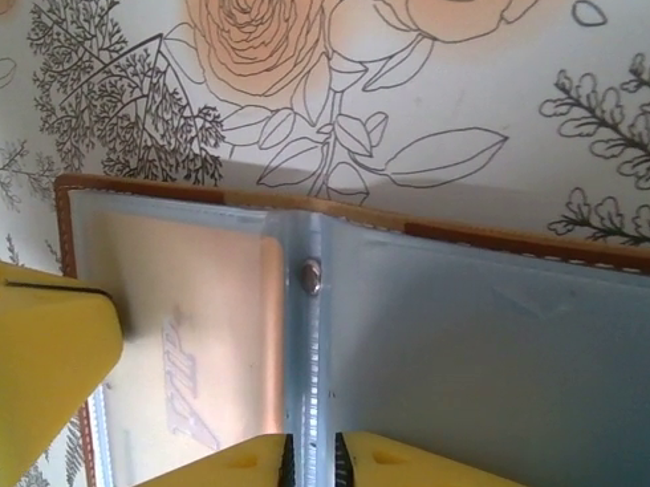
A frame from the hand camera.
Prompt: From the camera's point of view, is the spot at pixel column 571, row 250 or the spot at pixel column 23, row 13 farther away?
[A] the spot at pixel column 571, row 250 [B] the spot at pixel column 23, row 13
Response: B

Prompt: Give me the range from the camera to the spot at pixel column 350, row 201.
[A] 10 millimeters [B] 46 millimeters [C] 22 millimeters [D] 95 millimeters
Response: D

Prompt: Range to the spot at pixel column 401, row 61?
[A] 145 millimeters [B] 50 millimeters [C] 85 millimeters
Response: C

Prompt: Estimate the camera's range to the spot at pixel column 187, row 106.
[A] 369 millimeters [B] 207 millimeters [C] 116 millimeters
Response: C

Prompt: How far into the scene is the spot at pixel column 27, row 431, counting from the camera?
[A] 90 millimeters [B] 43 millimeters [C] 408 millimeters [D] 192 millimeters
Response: A

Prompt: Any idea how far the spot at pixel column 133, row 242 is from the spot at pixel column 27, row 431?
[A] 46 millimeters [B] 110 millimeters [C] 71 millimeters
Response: A

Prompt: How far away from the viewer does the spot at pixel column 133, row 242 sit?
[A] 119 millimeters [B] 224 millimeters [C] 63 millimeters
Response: A

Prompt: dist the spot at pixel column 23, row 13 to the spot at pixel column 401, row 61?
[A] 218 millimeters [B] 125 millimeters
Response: B

